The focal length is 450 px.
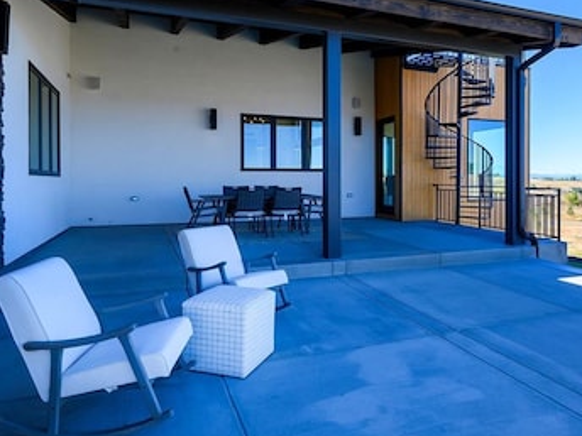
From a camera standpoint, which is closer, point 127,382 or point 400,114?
point 127,382

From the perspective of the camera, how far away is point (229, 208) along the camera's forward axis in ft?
24.6

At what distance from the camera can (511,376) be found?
2689 mm

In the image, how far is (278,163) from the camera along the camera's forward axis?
9.82 metres

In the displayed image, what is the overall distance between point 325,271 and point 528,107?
691 cm

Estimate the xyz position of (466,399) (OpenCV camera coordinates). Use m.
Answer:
(0.96, 0.98, 2.43)

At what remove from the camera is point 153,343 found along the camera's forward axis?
2.38m

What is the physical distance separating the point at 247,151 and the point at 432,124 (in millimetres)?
4028

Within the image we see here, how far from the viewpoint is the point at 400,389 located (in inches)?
102

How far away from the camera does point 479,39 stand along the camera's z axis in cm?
573

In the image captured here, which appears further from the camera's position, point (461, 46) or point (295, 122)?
point (295, 122)

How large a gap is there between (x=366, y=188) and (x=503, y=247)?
4578 millimetres

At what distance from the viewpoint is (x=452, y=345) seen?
3.19m

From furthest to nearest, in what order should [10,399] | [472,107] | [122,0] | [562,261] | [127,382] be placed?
[472,107] → [562,261] → [122,0] → [10,399] → [127,382]

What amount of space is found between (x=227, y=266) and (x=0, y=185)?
1.92m

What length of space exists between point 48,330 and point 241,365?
3.46 feet

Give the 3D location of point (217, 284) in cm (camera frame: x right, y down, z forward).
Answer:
(-55, 52, 375)

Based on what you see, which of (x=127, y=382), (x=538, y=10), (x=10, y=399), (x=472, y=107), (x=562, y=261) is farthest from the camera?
(x=472, y=107)

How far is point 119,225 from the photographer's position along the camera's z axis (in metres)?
8.99

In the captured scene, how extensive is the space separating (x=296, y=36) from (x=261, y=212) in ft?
12.8

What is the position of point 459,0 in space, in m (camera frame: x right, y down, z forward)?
(1.99, -2.55, 4.95)

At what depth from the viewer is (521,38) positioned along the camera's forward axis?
5.58 metres

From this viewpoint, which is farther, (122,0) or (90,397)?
(122,0)
